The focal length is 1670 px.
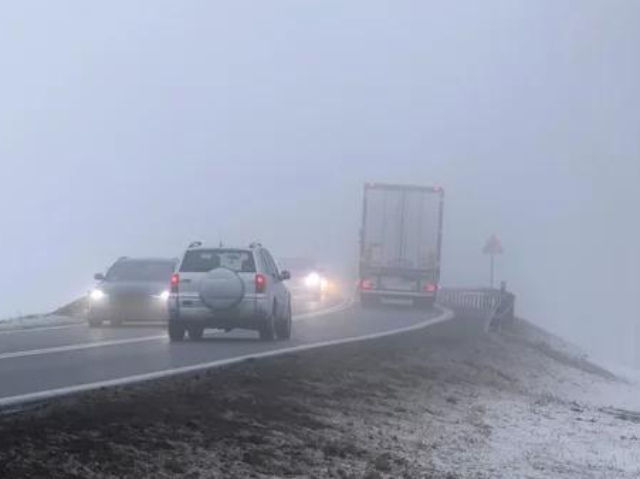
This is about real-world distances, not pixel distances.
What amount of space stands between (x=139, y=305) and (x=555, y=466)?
2304cm

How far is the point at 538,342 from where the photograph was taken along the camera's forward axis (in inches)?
1881

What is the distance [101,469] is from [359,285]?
49.0 m

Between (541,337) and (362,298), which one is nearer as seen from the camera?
(541,337)

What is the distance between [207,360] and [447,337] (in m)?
11.7

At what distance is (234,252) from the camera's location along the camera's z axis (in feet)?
114

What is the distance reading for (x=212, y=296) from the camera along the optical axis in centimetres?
3390

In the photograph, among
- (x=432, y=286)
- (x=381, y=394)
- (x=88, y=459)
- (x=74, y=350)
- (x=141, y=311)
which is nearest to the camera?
(x=88, y=459)

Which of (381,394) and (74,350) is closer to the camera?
(381,394)

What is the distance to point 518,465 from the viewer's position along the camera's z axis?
765 inches

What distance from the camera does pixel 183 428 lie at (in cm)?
1759

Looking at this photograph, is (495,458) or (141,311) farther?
(141,311)

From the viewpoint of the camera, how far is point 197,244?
1379 inches

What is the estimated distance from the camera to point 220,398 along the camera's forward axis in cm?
2037

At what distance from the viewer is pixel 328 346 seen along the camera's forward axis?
31.2 m

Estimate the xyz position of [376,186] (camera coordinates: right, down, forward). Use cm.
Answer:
(213, -199, 6279)

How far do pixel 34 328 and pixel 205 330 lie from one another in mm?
5417

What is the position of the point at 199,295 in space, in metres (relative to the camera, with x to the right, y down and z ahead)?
(-2.44, 1.13, 33.90)

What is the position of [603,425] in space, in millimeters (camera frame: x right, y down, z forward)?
(4222, 2773, 25168)

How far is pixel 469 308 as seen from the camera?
6365 centimetres

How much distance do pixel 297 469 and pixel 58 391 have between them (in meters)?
4.62

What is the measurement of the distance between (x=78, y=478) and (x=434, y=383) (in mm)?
13954

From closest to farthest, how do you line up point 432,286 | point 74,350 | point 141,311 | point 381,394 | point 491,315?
point 381,394 → point 74,350 → point 141,311 → point 491,315 → point 432,286
